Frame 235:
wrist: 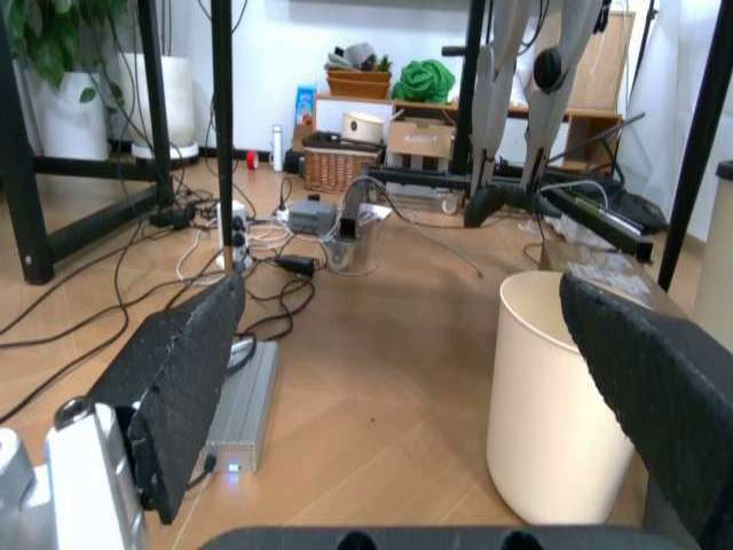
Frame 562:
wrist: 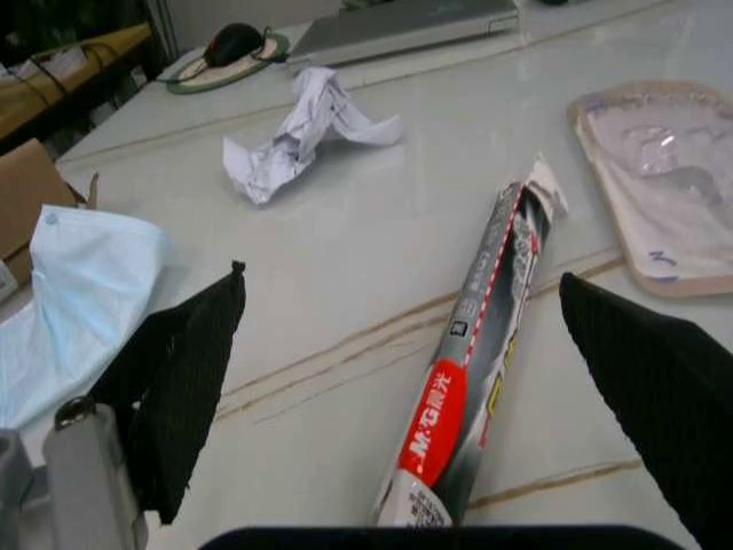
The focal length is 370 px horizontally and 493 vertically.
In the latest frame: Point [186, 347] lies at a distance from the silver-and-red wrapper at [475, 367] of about 0.1 metres.
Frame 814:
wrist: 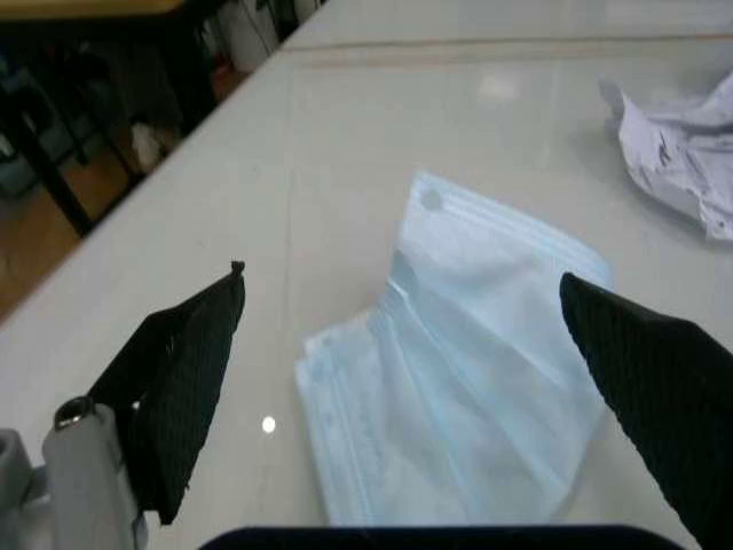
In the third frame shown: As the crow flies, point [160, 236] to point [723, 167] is 0.3 metres.
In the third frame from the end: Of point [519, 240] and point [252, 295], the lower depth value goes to point [252, 295].
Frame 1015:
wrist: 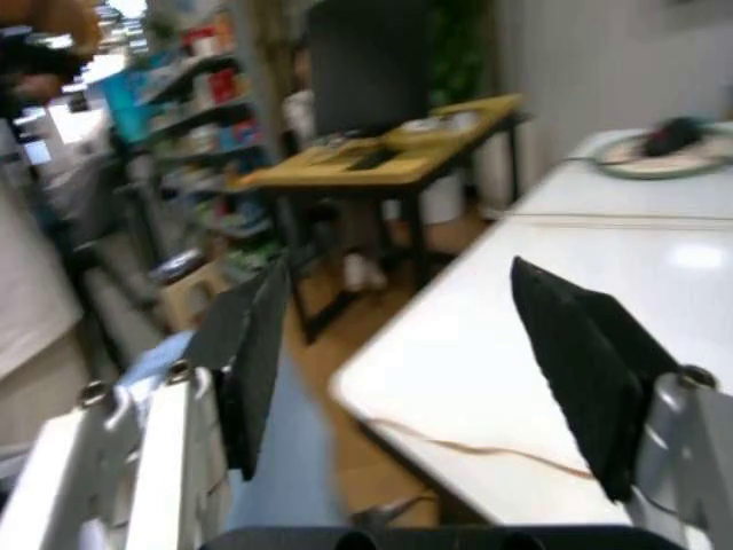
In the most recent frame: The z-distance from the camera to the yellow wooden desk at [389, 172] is 1.2 metres.
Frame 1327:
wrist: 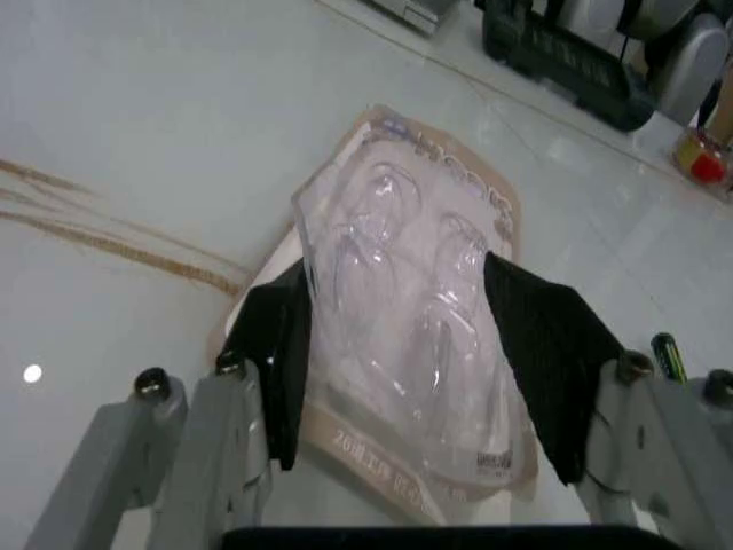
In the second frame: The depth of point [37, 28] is 1.7 metres.
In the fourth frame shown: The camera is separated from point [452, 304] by 0.5 metres.
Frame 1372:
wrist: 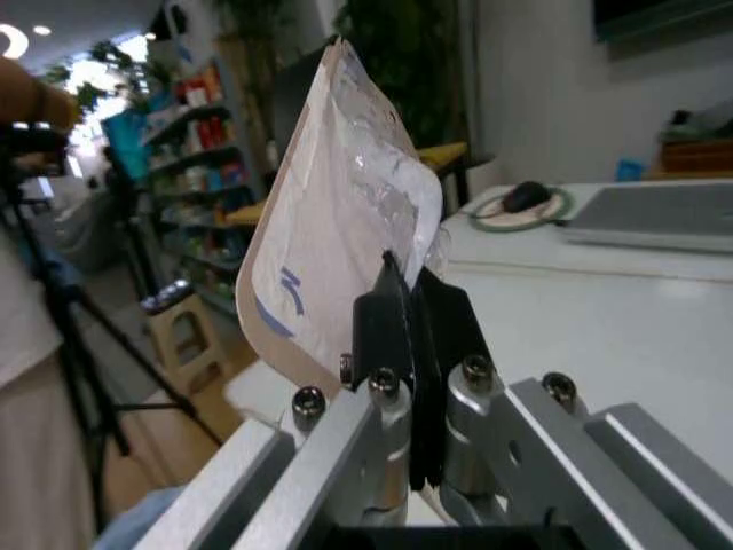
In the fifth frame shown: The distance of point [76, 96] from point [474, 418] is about 0.2 metres.
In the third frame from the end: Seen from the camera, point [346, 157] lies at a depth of 1.6 metres.
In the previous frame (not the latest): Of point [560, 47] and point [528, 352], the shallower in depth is point [528, 352].
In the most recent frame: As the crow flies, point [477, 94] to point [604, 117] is 0.8 metres.
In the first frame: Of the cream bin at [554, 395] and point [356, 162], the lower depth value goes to the cream bin at [554, 395].
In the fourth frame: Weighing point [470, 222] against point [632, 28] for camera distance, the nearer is point [632, 28].
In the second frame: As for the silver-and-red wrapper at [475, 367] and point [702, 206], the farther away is point [702, 206].
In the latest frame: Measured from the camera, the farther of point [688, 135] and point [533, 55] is point [533, 55].
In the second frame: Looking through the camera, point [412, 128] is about 0.3 metres away.
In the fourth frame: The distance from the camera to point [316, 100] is 1.5 metres.
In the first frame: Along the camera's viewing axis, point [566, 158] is 2.3 metres out.
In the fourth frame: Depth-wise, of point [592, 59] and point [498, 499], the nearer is point [498, 499].
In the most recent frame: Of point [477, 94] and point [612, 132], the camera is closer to point [612, 132].
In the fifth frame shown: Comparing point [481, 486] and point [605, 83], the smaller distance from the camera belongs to point [481, 486].
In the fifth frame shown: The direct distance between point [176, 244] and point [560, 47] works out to 0.5 metres.
